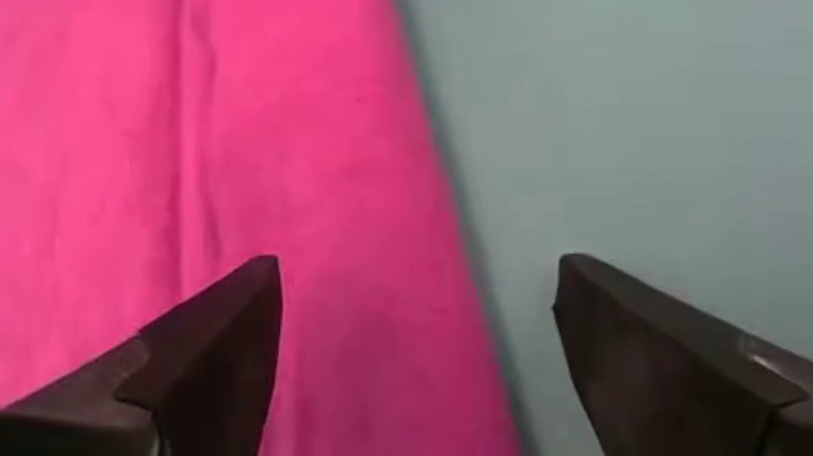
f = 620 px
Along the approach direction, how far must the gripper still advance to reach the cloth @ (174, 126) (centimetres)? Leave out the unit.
5
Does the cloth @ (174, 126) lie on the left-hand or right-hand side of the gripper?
left
